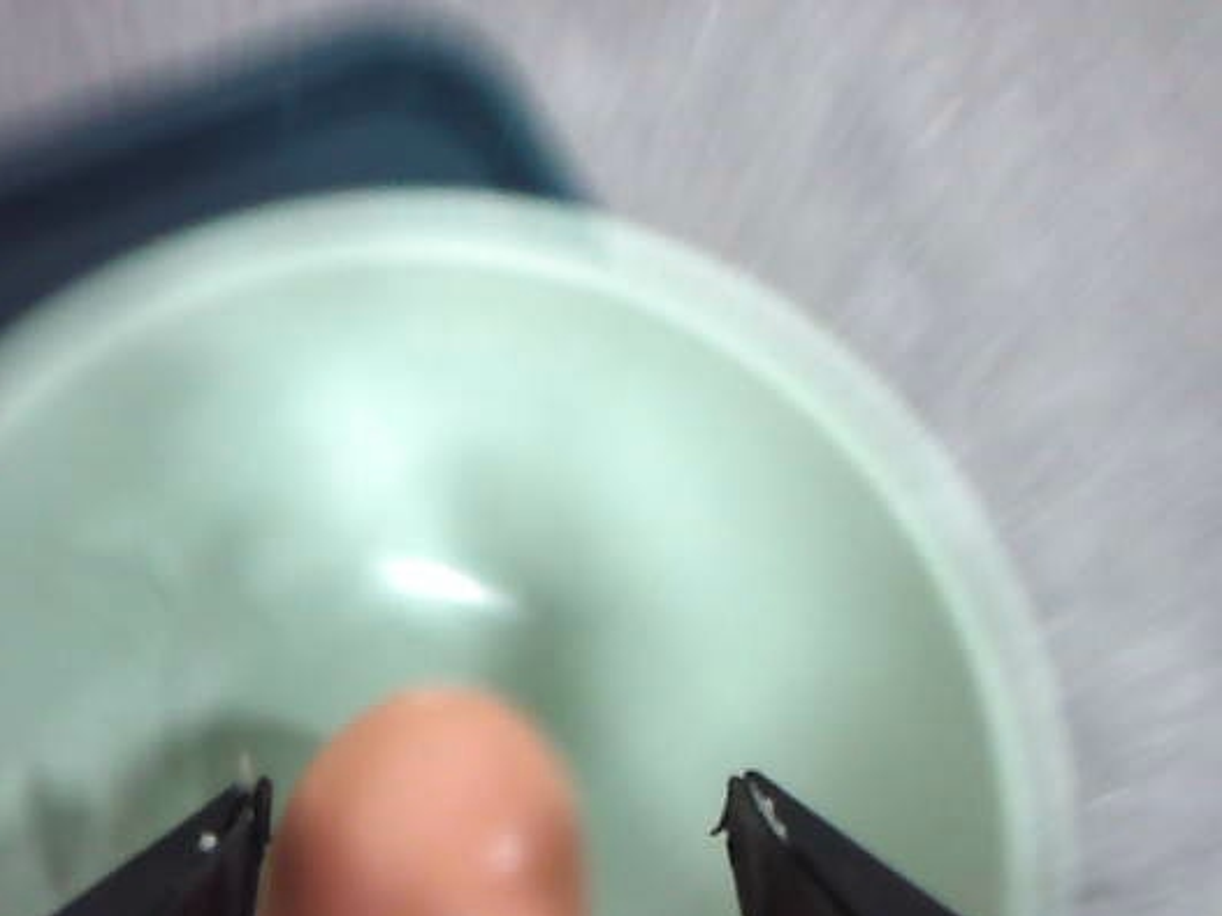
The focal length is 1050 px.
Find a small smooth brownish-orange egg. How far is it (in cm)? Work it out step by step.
Position in the image: (420, 905)
Opposite edges: (260, 900), (585, 900)
Size in the image = 585 - 260 = 325 px
Actual size ~ 3.6 cm
Distance = focal length * actual size / size in the image = 1050 * 3.6 / 325 = 11.6 cm
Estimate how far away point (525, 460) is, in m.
0.162
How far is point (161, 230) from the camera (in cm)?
19.2
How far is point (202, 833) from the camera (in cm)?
10.9
